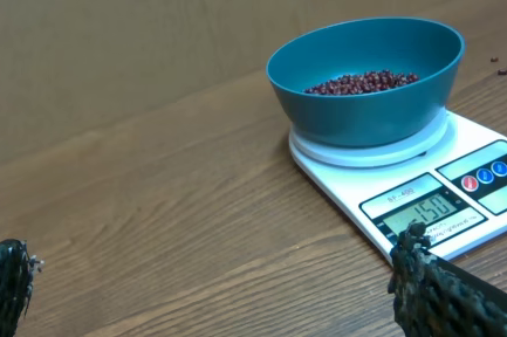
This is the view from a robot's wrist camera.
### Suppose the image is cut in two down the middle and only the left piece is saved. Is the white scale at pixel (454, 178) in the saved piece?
no

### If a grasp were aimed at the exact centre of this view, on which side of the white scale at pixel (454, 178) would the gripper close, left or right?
left

